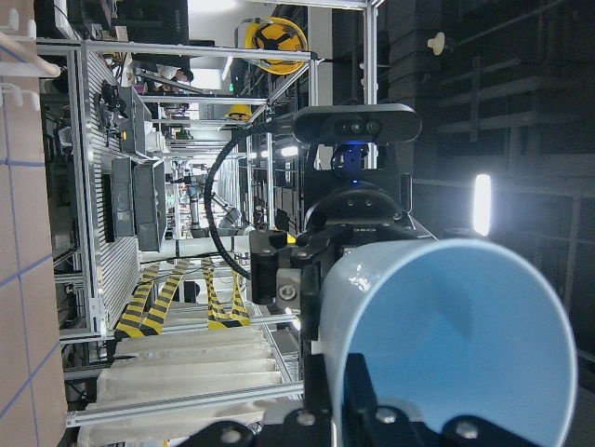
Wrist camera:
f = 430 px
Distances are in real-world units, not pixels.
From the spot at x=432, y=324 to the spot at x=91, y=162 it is 1.77 m.
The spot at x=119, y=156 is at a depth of 2.06 m.
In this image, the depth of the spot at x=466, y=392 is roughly 0.18 m.
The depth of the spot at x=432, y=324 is 0.20 m.
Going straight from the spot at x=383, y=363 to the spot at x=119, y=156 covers 2.10 m.
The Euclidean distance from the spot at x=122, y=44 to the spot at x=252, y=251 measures 1.78 m.
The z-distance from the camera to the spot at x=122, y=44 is 1.70 m.
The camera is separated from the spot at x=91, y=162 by 1.70 m.
